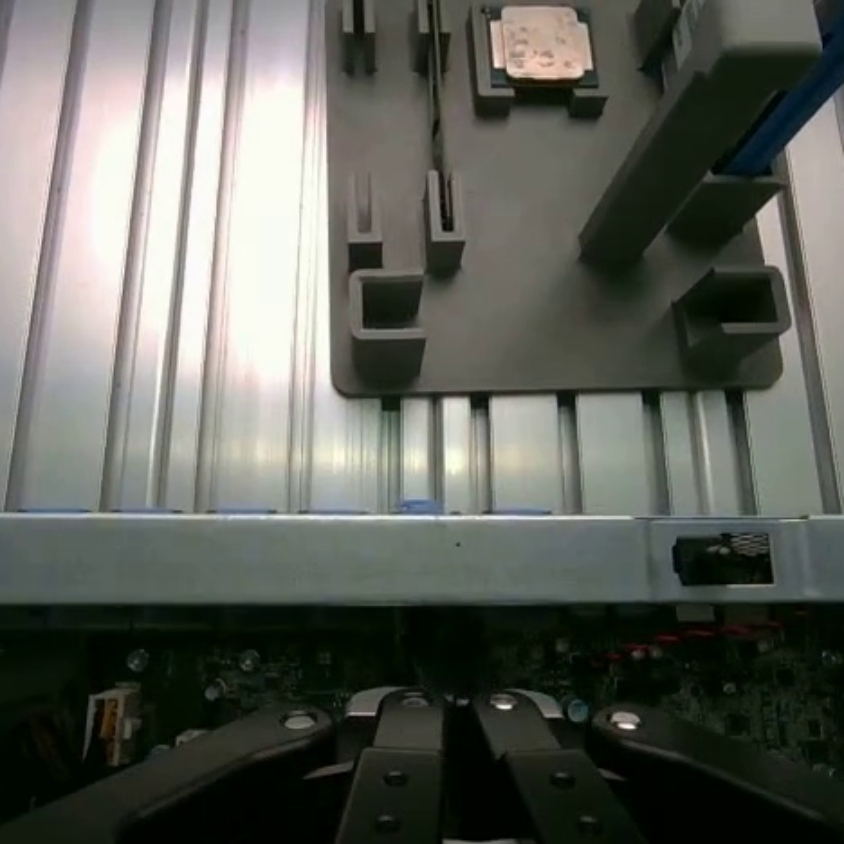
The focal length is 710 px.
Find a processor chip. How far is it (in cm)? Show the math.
Location: (541, 44)
Opposite edges: (491, 44), (590, 44)
Size in pixels = 590 - 491 = 99 px
True size: about 5.0 cm
Depth = focal length * true size / size in pixels = 710 * 5.0 / 99 = 35.9 cm
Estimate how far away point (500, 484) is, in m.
0.313
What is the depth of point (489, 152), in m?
0.354
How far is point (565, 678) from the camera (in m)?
0.274
